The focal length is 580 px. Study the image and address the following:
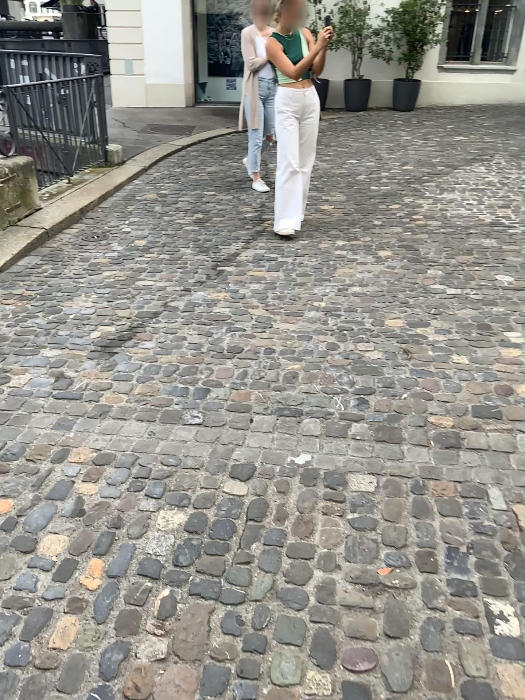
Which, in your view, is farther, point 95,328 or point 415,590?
point 95,328

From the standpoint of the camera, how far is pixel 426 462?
2.28m

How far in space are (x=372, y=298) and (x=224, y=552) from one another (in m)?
2.15

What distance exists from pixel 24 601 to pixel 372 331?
217 cm

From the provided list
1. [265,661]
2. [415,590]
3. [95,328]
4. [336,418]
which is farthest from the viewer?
[95,328]

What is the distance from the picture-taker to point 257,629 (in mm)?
1625

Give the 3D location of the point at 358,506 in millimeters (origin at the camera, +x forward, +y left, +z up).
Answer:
(2062, -343, -579)

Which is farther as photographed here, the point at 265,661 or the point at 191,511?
the point at 191,511

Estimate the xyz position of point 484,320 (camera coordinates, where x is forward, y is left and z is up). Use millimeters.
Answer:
(3301, -1263, 127)

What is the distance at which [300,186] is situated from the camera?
4.71m

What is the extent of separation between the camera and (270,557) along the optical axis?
6.11 feet

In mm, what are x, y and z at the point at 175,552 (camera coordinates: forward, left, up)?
(1887, 280, -681)

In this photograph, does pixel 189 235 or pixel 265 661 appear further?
pixel 189 235

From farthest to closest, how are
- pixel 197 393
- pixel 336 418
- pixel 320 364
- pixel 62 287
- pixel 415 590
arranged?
pixel 62 287 > pixel 320 364 > pixel 197 393 > pixel 336 418 > pixel 415 590

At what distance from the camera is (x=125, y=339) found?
10.7 feet

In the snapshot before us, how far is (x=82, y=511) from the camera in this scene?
81.1 inches

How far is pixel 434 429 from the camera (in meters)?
2.45

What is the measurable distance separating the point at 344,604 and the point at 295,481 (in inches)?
22.3

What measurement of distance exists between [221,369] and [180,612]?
4.61 ft

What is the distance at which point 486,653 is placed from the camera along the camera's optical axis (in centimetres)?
155

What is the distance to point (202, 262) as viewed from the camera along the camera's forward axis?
14.1ft

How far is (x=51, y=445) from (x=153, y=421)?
426mm

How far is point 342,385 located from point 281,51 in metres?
3.07
